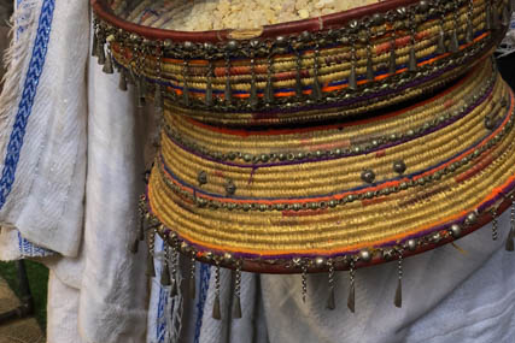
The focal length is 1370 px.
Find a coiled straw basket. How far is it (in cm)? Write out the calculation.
Location: (325, 90)
Opposite edges: (122, 87), (502, 83)
Span in pixels = sqrt((502 - 122)^2 + (87 - 83)^2) = 380 px
True span ≈ 24.6 cm
Depth = focal length * true span / span in pixels = 1370 * 24.6 / 380 = 88.7 cm
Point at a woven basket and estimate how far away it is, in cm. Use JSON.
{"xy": [325, 43], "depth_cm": 83.0}
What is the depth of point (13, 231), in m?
1.311
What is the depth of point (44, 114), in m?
1.259
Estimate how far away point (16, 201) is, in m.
1.265
